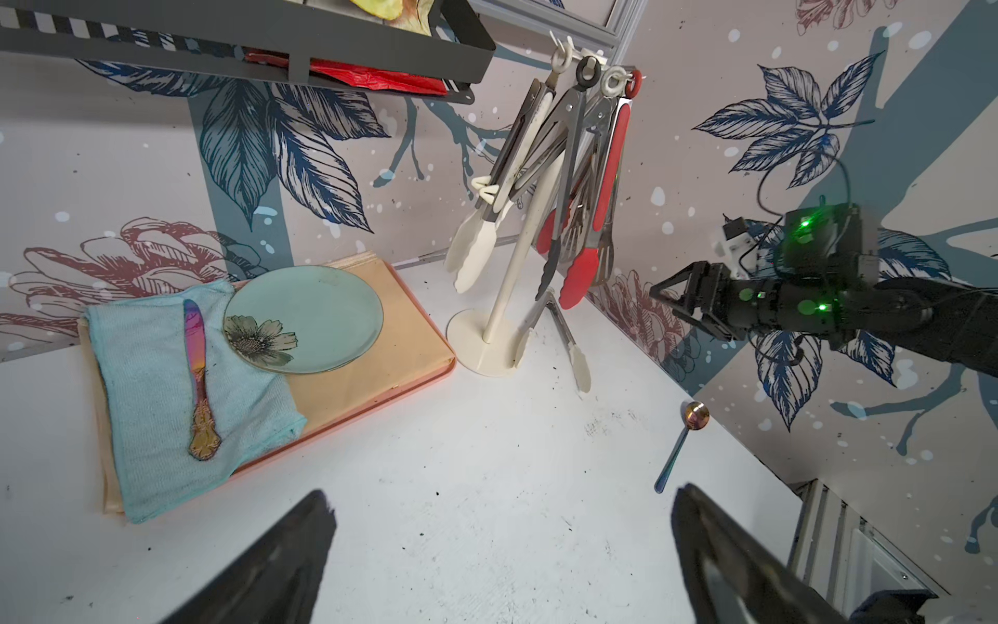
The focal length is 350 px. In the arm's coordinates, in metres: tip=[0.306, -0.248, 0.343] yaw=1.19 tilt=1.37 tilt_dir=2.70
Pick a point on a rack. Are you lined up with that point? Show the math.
Rack: pixel (91, 29)
Going straight down, the gripper lands: below the picture
Error right in the picture ≈ -0.262 m
Error up in the picture ≈ 0.221 m
Picture right, in the arm's axes = (cos(yaw), sin(yaw)) = (cos(1.19), sin(1.19)) = (0.372, 0.928)
Picture up, in the arm's axes = (-sin(yaw), cos(yaw)) = (-0.928, 0.372)
Move = error right × picture right + error up × picture up = -0.262 × (0.372, 0.928) + 0.221 × (-0.928, 0.372) = (-0.303, -0.161) m
New position = tip + move = (0.306, -0.248) + (-0.303, -0.161) = (0.003, -0.409) m
Distance to move = √((-0.303)² + (-0.161)²) = 0.343 m
Lined up (within 0.02 m)? 0.343 ≥ 0.02, so no
